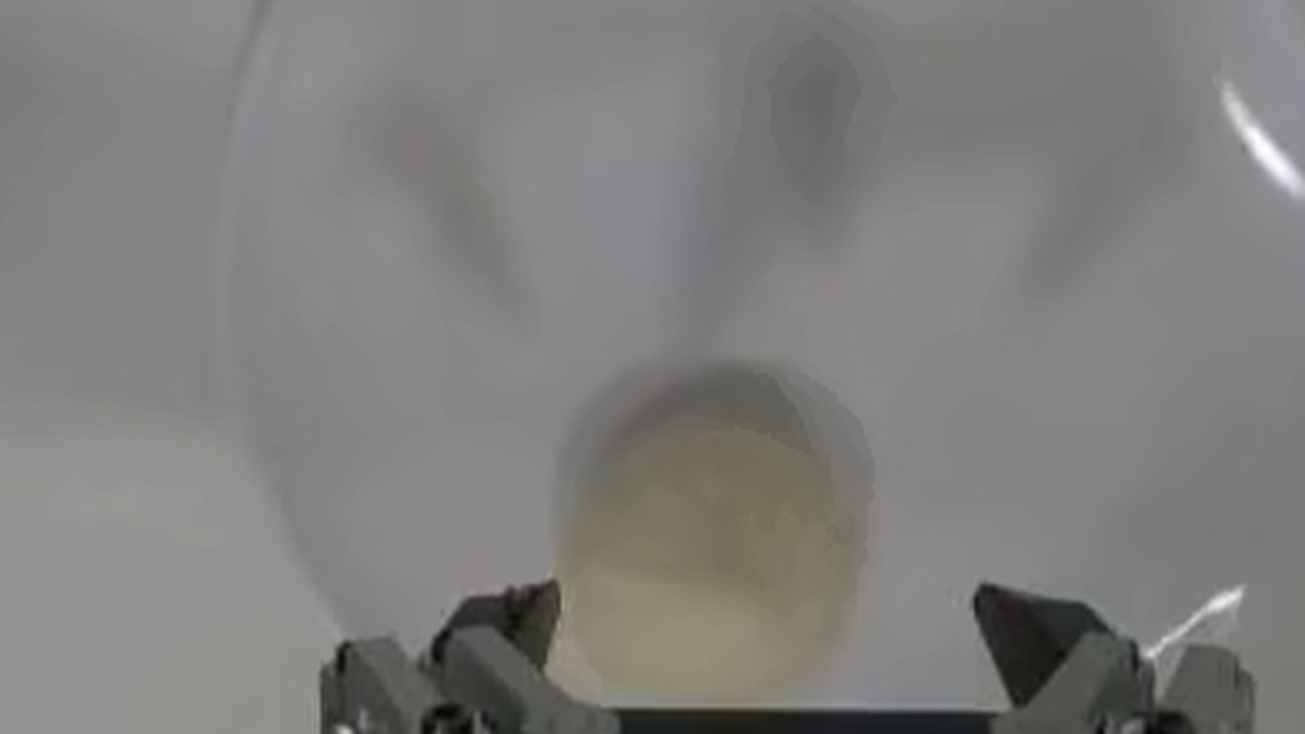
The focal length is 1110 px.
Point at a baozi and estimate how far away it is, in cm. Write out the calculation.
Location: (705, 538)
Opposite edges: (569, 521), (838, 610)
Size in pixels = sqrt((838 - 569)^2 + (610 - 521)^2) = 283 px
Real size ≈ 8.3 cm
Distance from the camera = focal length * real size / size in pixels = 1110 * 8.3 / 283 = 32.6 cm
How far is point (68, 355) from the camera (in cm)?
28.8
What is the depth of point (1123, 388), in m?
0.34
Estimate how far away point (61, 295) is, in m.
0.29
